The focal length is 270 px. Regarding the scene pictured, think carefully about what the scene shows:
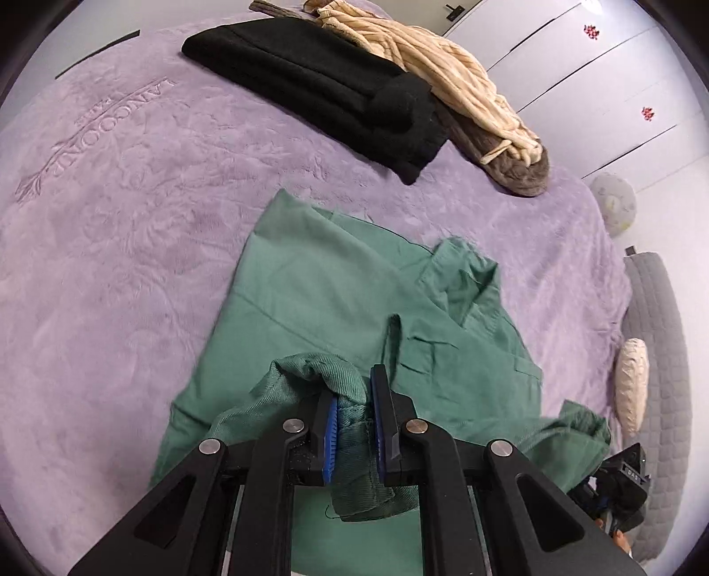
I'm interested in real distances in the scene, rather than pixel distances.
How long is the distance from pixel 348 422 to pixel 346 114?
36.6 cm

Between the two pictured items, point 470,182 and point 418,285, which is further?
point 470,182

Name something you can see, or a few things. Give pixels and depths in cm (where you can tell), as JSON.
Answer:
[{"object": "green garment", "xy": [355, 310], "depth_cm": 26.5}, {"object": "bed", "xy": [111, 222]}]

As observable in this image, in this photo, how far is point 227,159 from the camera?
0.24 m

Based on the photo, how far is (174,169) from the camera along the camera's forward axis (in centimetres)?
20.8

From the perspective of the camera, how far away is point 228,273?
22.0 cm

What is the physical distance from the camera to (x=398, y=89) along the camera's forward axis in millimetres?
305

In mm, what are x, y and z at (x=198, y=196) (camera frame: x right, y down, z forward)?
(-153, -101, 218)

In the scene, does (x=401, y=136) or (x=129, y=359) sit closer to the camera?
(x=129, y=359)

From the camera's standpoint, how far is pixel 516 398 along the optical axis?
376 mm

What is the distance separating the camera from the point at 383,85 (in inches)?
12.86

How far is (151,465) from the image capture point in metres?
0.14

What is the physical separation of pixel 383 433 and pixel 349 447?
2.6 cm

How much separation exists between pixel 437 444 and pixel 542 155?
0.87m

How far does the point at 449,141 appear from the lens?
52.9cm

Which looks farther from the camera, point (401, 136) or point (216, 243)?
point (401, 136)

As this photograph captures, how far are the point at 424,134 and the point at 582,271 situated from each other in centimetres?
71.6

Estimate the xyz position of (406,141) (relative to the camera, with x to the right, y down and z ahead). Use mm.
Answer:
(67, -216, 318)
